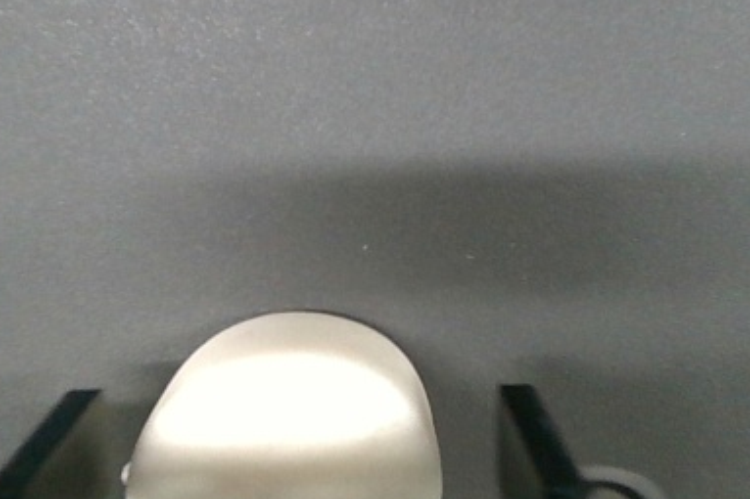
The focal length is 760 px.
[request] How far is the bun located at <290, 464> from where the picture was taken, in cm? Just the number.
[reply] 14.7
